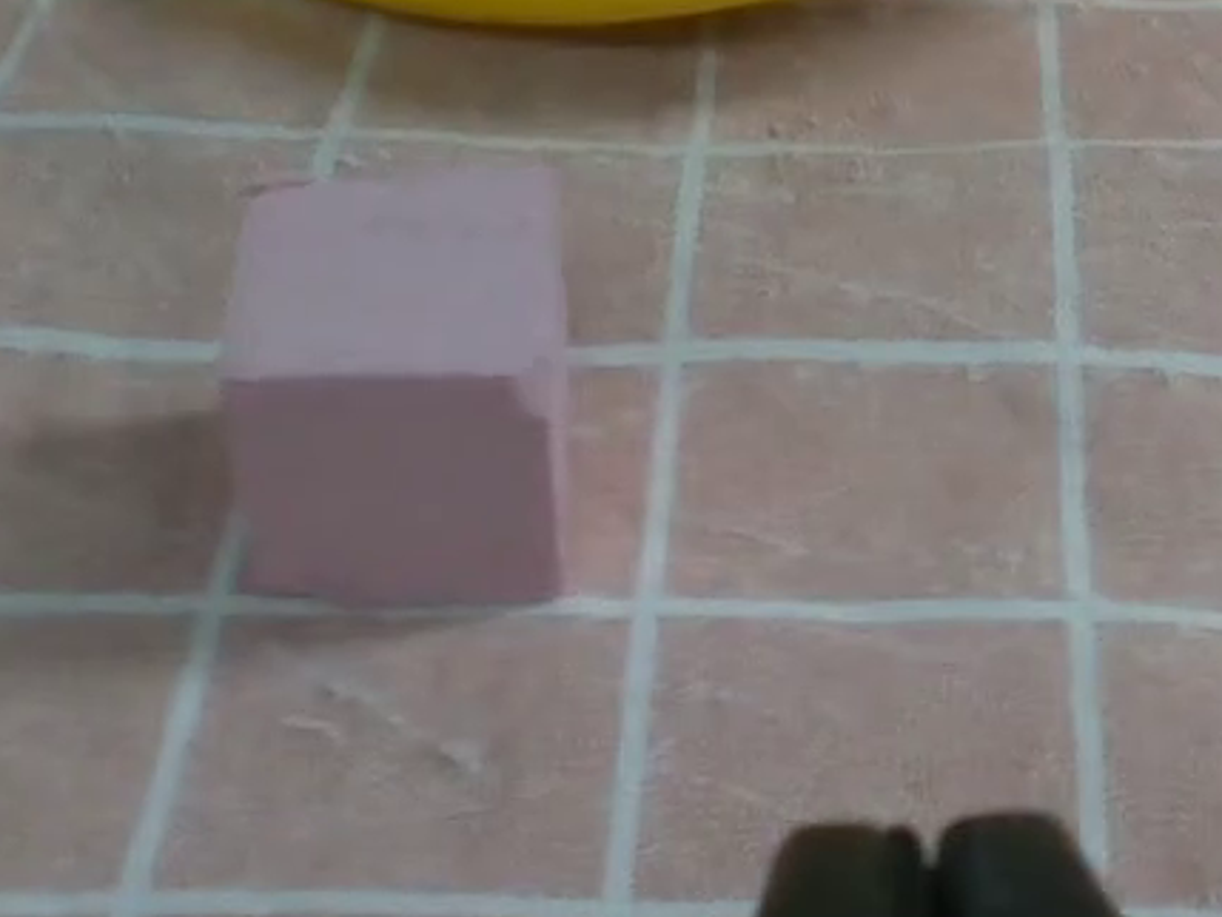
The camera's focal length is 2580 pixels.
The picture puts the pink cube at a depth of 27 centimeters.
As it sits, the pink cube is 4 centimeters tall.
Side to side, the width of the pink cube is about 4 centimeters.
